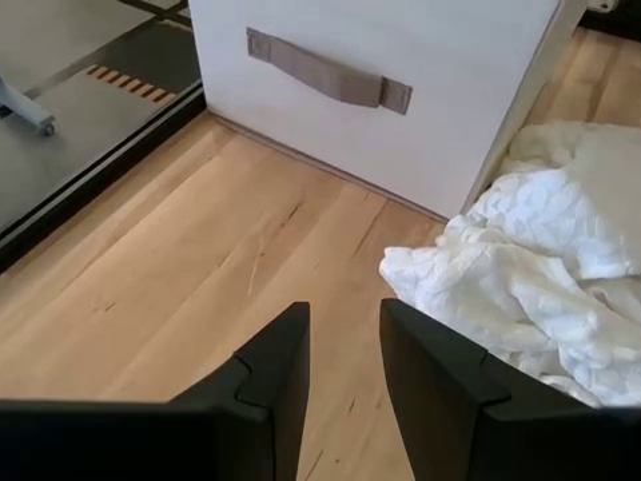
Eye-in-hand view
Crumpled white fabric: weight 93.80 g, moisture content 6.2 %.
Would you say the grey strap handle at (330, 70) lies more than 490 mm from where the camera is? True or false?
Answer: false
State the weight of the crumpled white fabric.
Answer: The crumpled white fabric weighs 93.80 g.
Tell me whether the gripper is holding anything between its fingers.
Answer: No, there is nothing between the gripper's fingers.
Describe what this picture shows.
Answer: Two black gripper fingers hover over a wooden surface with a white box that has a strap handle and a crumpled white cloth on the right.
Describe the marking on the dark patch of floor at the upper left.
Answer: Orange and black stripes
